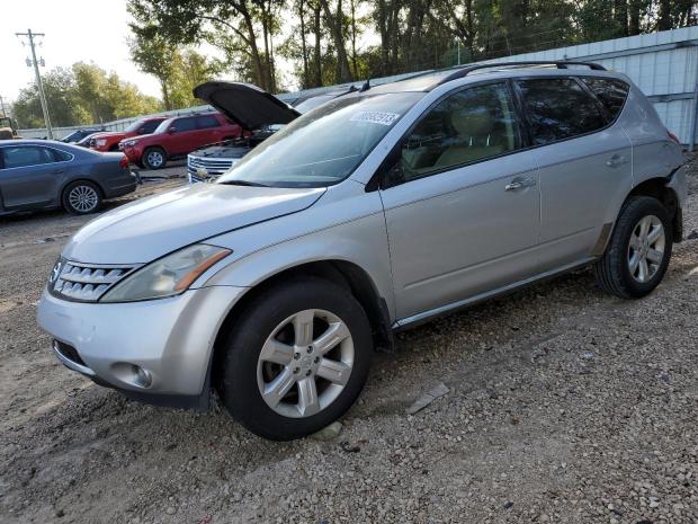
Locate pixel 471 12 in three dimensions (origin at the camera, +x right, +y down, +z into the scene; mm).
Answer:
(6324, -12873, 27956)

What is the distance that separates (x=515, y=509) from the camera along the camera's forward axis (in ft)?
6.95

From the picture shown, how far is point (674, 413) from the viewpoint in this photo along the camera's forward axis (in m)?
2.63

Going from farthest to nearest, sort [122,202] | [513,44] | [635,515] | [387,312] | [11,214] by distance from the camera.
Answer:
[513,44] → [122,202] → [11,214] → [387,312] → [635,515]

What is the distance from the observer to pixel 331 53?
36.1 meters

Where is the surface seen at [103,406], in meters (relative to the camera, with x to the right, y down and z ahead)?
(-1.43, 0.84, 3.15)

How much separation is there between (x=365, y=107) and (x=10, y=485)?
2.74 m

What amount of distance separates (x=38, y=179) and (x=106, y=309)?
8481 millimetres

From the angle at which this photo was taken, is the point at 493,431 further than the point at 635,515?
Yes

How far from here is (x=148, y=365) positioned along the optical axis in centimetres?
227

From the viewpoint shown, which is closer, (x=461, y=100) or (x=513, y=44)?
(x=461, y=100)

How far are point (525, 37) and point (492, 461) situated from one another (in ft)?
71.1

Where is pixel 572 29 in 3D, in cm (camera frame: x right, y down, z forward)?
(848, -880, 2049)

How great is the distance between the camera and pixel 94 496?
2.42m

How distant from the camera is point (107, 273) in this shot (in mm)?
2423

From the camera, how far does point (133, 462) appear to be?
263cm

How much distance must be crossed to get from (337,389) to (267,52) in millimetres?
32995

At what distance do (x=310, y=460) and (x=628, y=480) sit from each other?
1.36 metres

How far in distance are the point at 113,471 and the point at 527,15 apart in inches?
1092

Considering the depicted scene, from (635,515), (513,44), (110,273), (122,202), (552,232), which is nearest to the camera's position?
(635,515)

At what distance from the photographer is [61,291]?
2.60 meters

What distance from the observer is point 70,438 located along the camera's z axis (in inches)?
113
